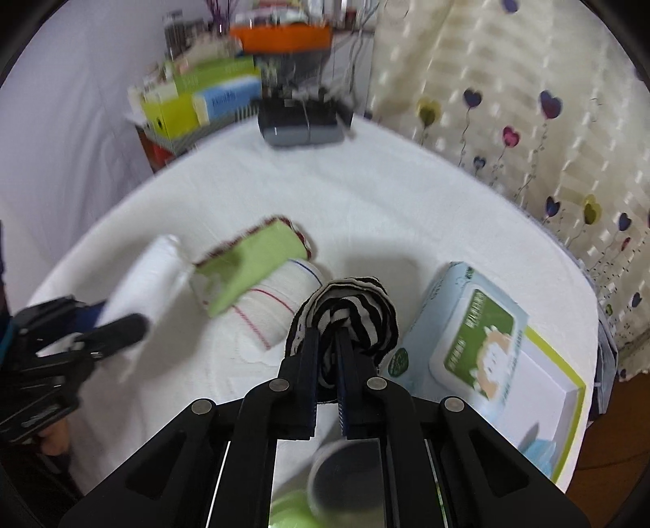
Estimate the camera's range to the spot at [142, 426]. -> 15.0 cm
Estimate the camera's range to the spot at [506, 200]. -> 34.0 cm
Estimate the camera's range to the spot at [310, 358]. -> 9.4 cm
